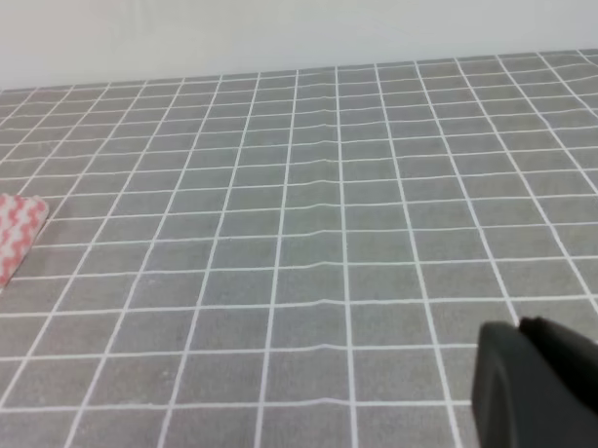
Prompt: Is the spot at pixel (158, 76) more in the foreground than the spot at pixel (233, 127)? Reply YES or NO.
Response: NO

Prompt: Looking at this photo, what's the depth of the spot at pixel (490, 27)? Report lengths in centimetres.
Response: roughly 67.4cm

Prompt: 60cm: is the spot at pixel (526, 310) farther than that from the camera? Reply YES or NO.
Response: NO

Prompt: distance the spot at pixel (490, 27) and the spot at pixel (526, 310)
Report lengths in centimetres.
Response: roughly 43.2cm

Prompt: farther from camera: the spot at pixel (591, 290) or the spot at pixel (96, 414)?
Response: the spot at pixel (591, 290)

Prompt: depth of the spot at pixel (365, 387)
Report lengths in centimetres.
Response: roughly 30.2cm

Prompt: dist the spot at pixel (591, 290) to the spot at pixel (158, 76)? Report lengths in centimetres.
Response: roughly 55.3cm

